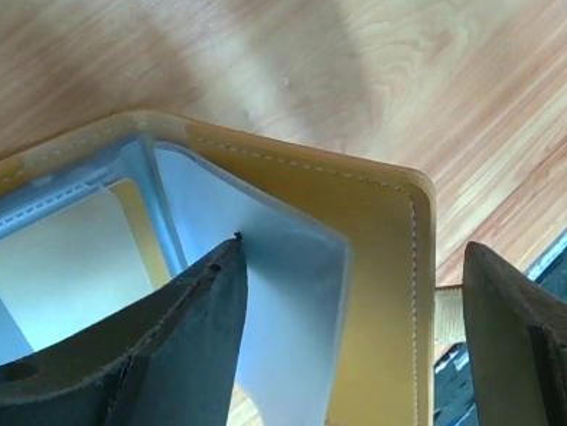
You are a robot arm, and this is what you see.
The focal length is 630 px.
How far from the camera would you say point 55,374 is?
=> About 7.5 centimeters.
Depth-wise, how much farther is point 450,20 than point 45,172?
=> About 4.9 centimeters.
Estimate how far point 55,374 lies from point 299,54 in the physical scene.
=> About 11.7 centimeters.
What depth does the camera see point 7,324 at?
=> About 16.1 centimeters.
Depth-wise, point 299,54 or point 222,282: which comes first?
=> Point 222,282.
Tell me how far into the scene point 306,412 sits, measured from the camera.
=> About 15.2 centimeters.
